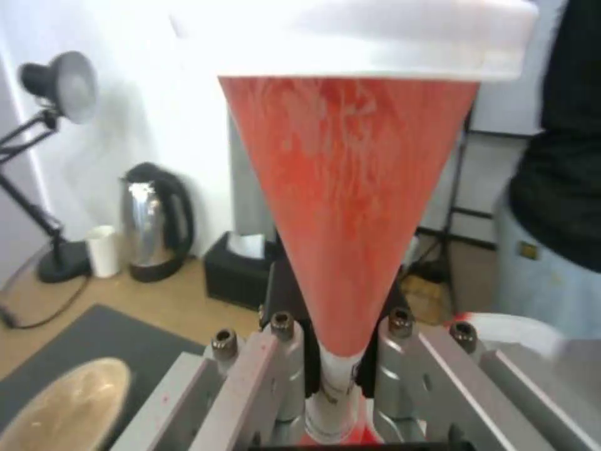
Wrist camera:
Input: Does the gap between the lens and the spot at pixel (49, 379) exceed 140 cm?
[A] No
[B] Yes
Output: [A]
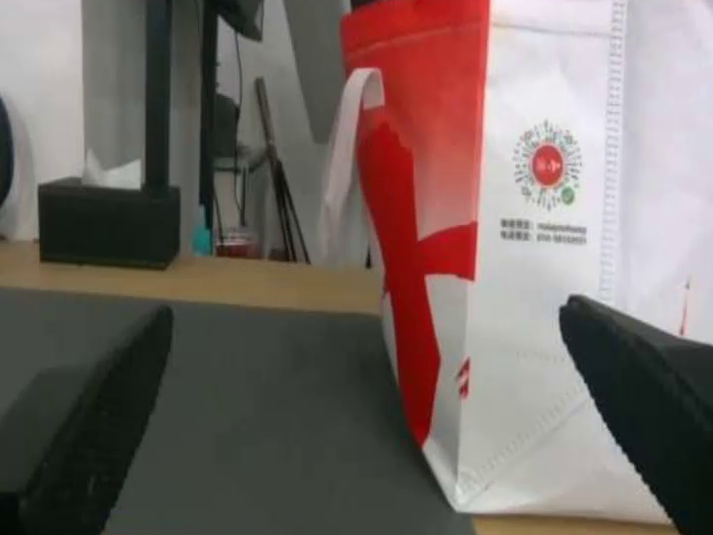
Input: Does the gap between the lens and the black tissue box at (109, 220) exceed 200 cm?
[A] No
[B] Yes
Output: [A]
